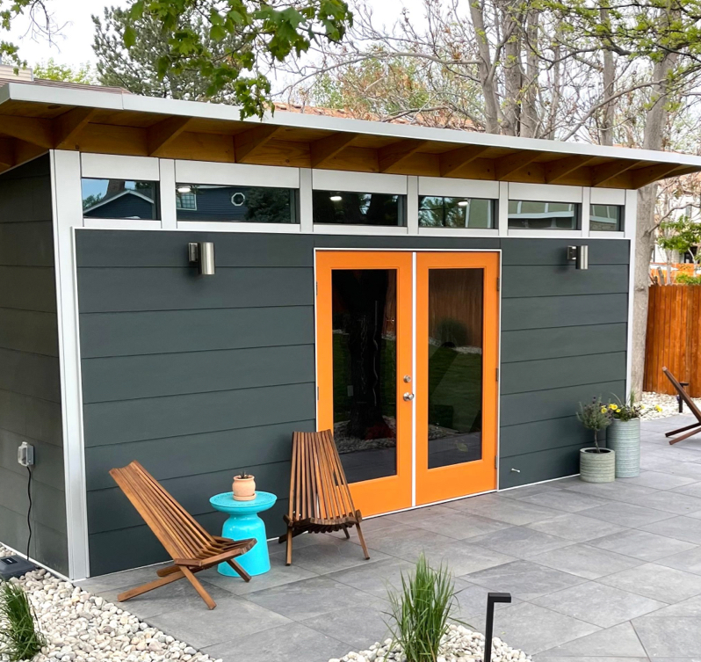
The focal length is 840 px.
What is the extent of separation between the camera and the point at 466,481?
7042 mm

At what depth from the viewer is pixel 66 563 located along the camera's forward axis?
5.13m

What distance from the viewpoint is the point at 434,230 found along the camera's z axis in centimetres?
666

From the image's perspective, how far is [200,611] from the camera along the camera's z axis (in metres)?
4.59

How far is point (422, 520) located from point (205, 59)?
11.9 ft

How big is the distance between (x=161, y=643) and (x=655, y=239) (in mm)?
12112

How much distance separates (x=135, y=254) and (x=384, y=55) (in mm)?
7581

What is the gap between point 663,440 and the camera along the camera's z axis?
9.42 m

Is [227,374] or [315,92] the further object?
[315,92]

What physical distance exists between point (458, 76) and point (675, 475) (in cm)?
764

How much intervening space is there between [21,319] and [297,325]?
1817 millimetres

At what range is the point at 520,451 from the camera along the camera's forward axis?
290 inches

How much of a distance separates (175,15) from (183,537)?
290 cm

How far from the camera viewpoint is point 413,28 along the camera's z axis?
12184mm

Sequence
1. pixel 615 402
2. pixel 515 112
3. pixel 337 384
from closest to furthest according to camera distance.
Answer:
1. pixel 337 384
2. pixel 615 402
3. pixel 515 112

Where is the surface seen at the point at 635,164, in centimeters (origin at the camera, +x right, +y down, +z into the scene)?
(246, -143, 727)

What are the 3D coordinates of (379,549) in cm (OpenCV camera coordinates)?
(19, 147, 567)

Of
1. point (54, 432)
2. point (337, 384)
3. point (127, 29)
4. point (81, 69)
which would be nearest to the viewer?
point (127, 29)

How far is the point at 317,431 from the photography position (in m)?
6.09

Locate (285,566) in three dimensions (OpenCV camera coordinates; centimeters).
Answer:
(-42, 151, 539)

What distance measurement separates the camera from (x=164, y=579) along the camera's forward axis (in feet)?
15.5

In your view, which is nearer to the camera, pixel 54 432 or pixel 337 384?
pixel 54 432
